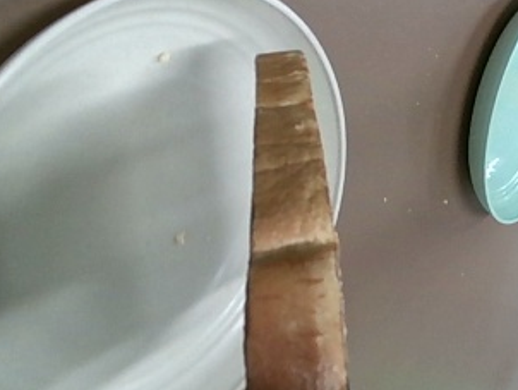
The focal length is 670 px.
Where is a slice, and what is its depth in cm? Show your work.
Pixel: (295, 267)
Opposite edges: (247, 295), (342, 295)
Size in pixels = 342 − 247 = 95 px
Physical size ≈ 1.7 cm
Depth = focal length × physical size / size in pixels = 670 × 1.7 / 95 = 12.0 cm
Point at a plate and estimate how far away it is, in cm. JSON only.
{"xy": [47, 284], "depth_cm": 23.6}
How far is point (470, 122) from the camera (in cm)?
50.4
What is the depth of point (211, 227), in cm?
29.4
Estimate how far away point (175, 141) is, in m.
0.267
